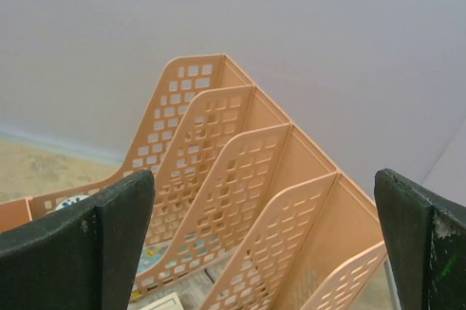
With respect to the gripper tips, the lateral displacement of the organiser at (246, 187) is 2 centimeters left.
The gripper's remaining advance to be level with the organiser at (246, 187) is 15 centimeters.
